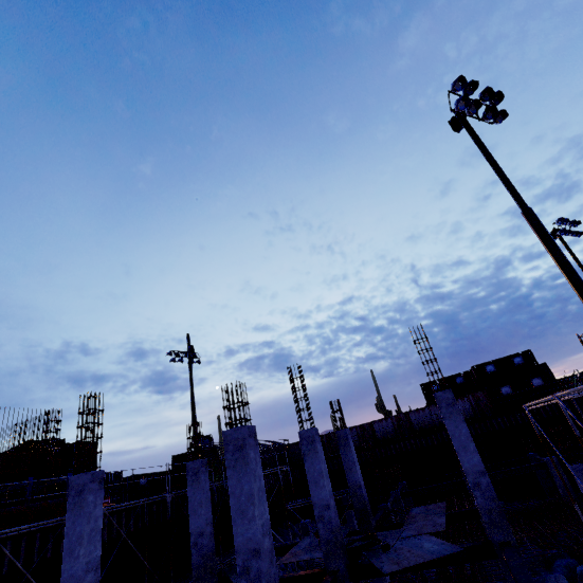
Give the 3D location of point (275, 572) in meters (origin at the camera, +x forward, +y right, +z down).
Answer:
(7.24, -0.32, 5.97)

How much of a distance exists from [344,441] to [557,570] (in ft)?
39.3

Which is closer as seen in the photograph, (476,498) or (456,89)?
(476,498)

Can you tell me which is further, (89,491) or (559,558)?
(559,558)

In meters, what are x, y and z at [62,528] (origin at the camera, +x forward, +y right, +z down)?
(13.86, -9.13, 9.52)

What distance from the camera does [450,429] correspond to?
1075 cm

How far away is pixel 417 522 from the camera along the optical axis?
13.8 metres

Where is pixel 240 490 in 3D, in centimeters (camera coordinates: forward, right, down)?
(765, -112, 446)

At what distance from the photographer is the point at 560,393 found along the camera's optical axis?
325 inches

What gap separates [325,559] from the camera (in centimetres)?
1083

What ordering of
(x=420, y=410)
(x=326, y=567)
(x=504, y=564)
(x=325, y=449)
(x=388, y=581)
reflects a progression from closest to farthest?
(x=504, y=564) → (x=326, y=567) → (x=388, y=581) → (x=420, y=410) → (x=325, y=449)

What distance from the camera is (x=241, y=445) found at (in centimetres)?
801

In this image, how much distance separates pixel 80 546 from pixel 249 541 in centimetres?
480

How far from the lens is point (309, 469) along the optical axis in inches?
471

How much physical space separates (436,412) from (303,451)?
90.6ft

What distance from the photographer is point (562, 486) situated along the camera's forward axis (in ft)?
66.3

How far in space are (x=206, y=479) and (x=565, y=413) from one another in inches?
490

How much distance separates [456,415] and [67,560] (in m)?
11.5

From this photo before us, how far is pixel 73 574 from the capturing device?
8507mm

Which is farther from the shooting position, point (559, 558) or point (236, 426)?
point (559, 558)

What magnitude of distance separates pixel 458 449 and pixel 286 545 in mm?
10462

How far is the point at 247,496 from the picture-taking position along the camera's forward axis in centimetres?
755

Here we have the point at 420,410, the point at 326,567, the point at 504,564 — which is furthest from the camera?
the point at 420,410
